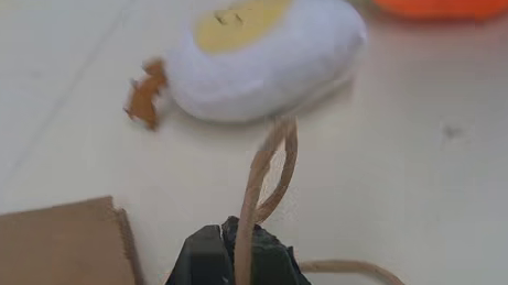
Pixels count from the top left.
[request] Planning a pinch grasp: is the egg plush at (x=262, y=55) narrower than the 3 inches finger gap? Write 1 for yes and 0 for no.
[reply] 1
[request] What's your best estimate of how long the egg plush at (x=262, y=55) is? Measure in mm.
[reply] Approx. 118 millimetres
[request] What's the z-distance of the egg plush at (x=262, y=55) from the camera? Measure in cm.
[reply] Approx. 18.3 centimetres
